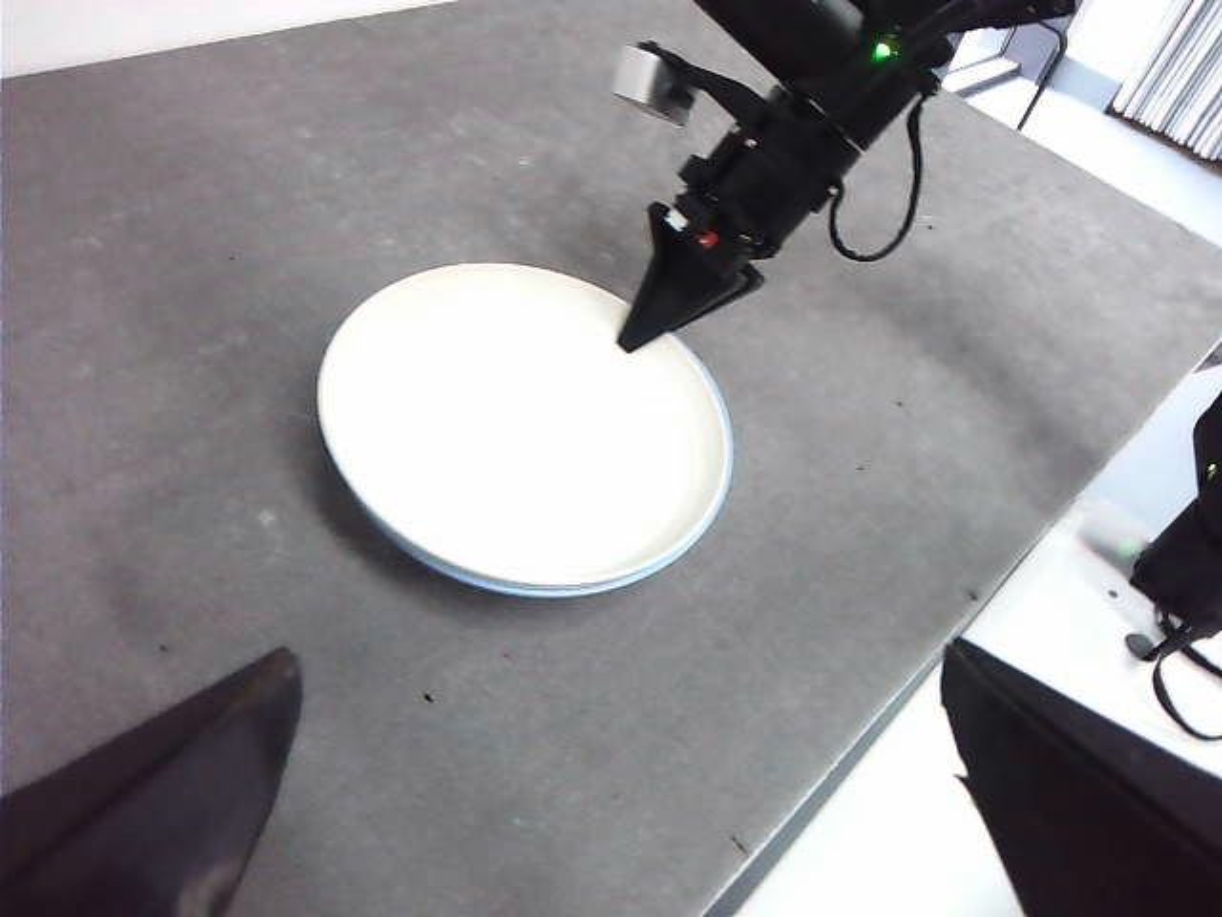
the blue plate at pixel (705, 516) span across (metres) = 0.226
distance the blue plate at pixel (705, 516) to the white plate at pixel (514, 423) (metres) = 0.122
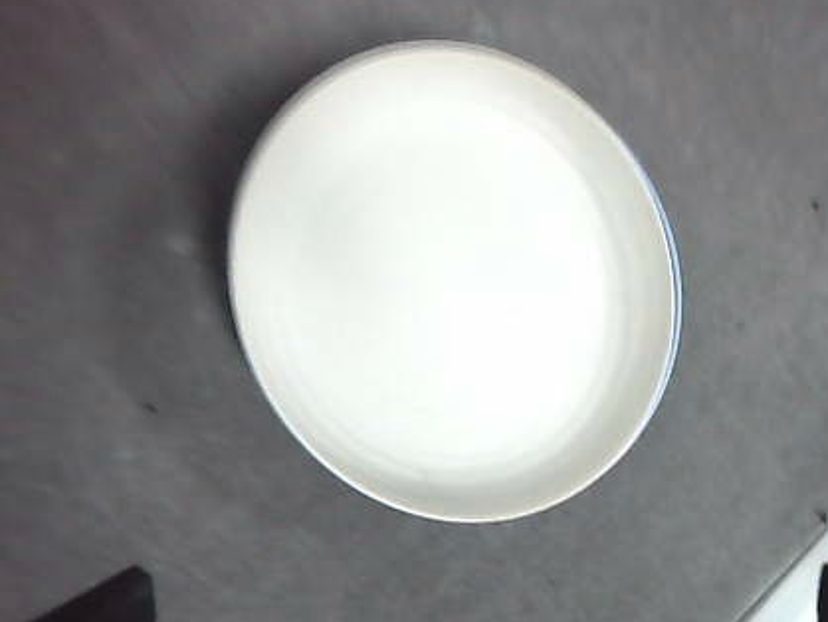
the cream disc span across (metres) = 0.207
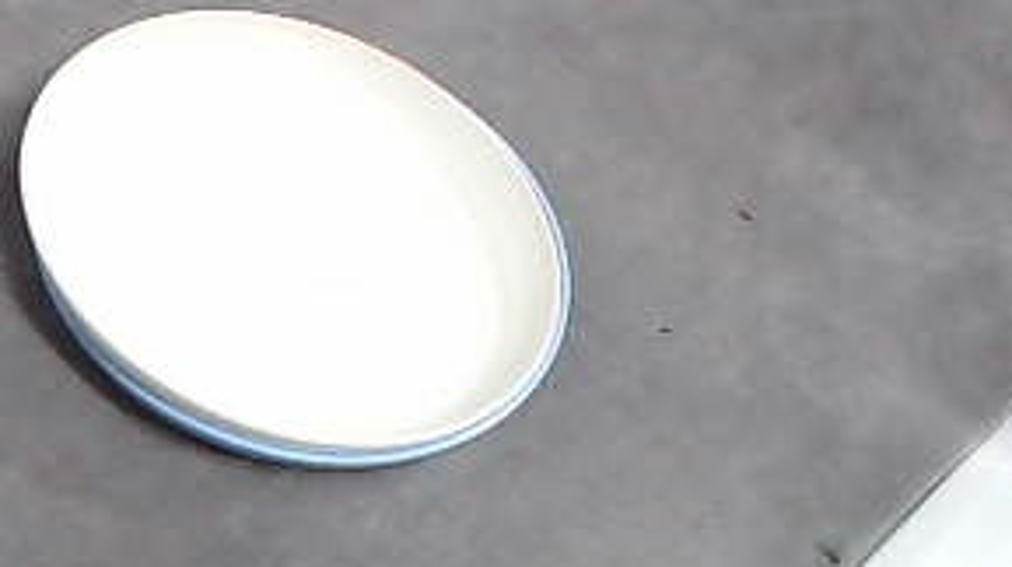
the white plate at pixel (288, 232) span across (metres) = 0.202
